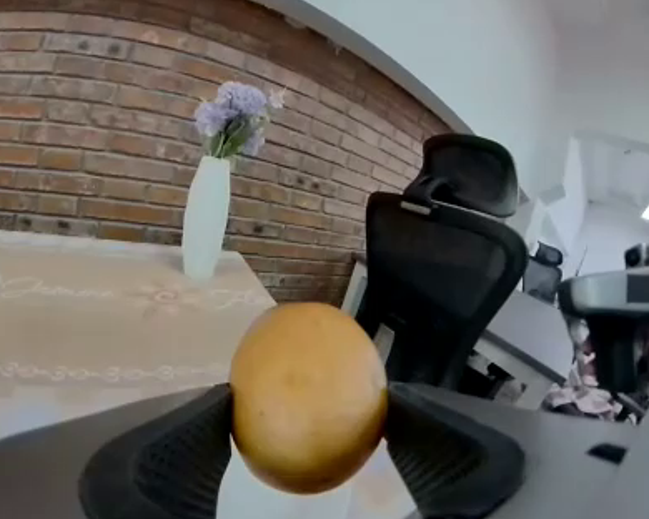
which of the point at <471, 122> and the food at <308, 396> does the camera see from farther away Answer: The point at <471, 122>.
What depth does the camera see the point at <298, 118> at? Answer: Approximately 0.732 m.
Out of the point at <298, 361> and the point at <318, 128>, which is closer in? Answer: The point at <298, 361>.
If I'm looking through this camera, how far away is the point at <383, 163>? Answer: Approximately 0.975 m.
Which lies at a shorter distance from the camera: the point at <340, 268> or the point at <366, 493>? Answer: The point at <366, 493>.
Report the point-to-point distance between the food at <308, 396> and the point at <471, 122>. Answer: Approximately 1.321 m.
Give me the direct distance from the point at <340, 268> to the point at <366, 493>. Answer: Approximately 0.911 m.
